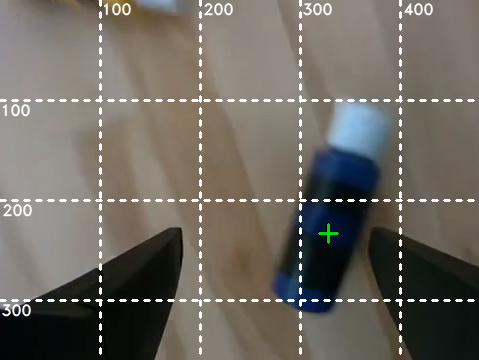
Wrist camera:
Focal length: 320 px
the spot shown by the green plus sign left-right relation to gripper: right
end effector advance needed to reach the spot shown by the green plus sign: 3 cm
